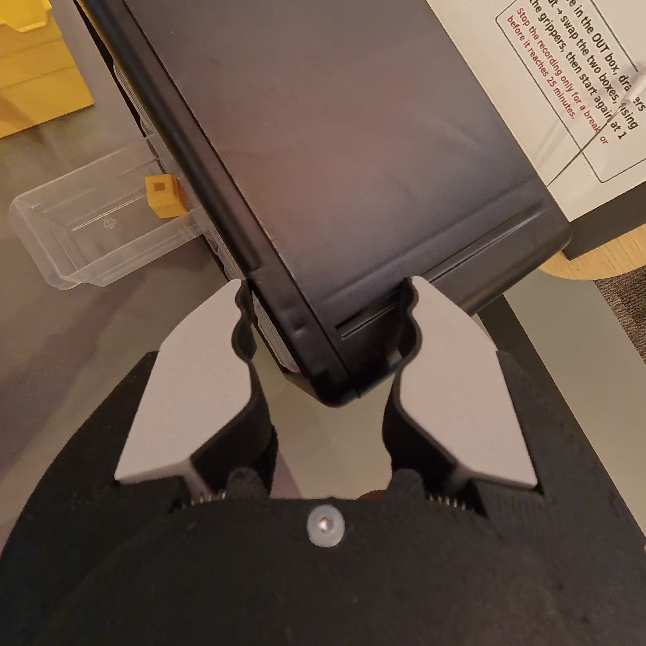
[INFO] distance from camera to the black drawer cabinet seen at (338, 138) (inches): 5.6
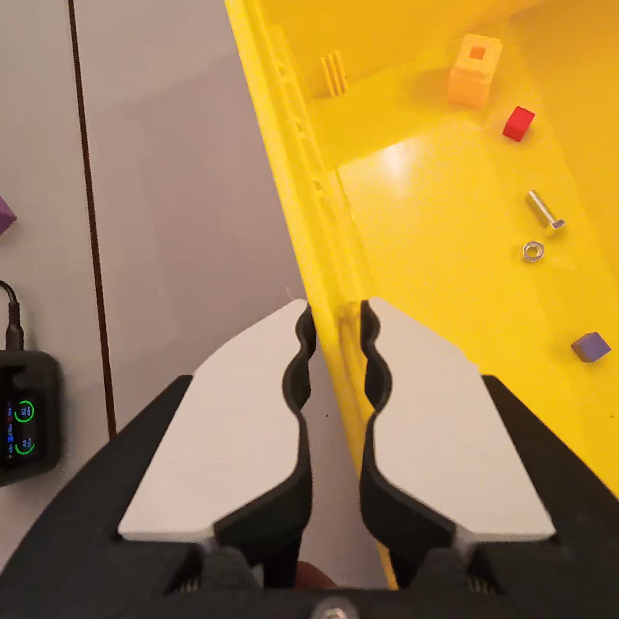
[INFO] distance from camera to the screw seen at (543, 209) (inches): 7.8
